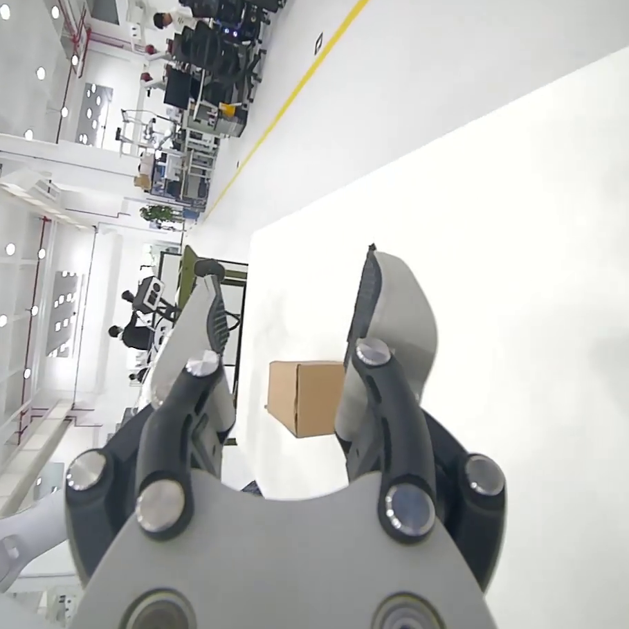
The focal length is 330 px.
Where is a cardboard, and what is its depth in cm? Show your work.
Pixel: (304, 390)
Edges: (305, 361), (305, 436)
Size in pixels = 436 - 361 = 75 px
Real size ≈ 8.3 cm
Distance = focal length × real size / size in pixels = 330 × 8.3 / 75 = 36.5 cm
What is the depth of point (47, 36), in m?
5.10
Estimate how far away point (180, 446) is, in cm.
6.7
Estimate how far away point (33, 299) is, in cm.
572.8
